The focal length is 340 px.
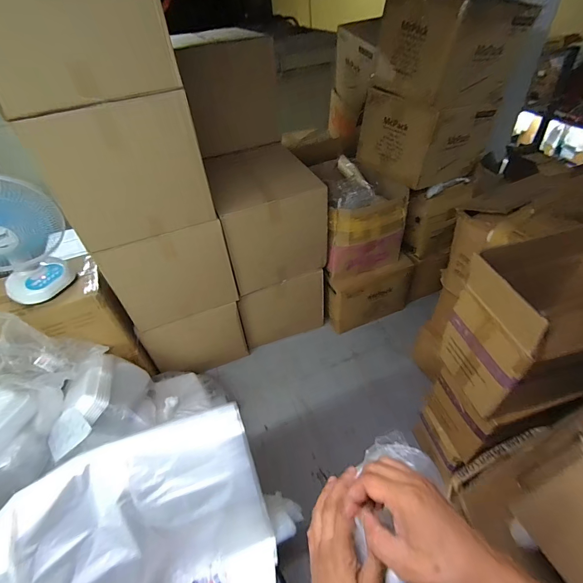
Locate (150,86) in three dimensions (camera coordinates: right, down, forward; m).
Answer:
(-0.382, -0.555, 0.913)

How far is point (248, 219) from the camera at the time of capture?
4.280ft

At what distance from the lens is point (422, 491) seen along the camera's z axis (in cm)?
29.2

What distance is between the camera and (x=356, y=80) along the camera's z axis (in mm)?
1937

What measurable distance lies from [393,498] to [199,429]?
525 mm

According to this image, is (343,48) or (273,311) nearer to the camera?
(273,311)

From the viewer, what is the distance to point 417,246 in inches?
76.66

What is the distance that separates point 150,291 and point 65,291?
30.3cm

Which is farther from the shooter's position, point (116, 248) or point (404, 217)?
point (404, 217)

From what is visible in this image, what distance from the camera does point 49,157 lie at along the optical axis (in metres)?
0.93

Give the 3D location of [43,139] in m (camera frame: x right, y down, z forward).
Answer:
(-0.656, -0.401, 0.891)

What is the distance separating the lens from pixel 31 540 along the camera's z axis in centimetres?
61.2

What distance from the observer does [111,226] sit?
3.695 feet

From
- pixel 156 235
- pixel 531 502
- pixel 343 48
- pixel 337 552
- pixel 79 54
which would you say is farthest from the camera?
pixel 343 48

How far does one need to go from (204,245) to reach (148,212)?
22.9 cm

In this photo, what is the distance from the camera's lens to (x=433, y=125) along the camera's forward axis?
1.37 meters

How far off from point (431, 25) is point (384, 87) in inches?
11.66

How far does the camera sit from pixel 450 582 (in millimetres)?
260

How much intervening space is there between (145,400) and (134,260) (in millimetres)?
542

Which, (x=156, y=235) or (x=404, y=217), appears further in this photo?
(x=404, y=217)

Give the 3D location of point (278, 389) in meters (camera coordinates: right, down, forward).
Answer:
(-0.067, 0.490, 1.684)

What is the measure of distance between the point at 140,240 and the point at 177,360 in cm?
69.7

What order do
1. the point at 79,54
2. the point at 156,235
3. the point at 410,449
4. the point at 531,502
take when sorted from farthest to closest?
the point at 156,235
the point at 79,54
the point at 531,502
the point at 410,449
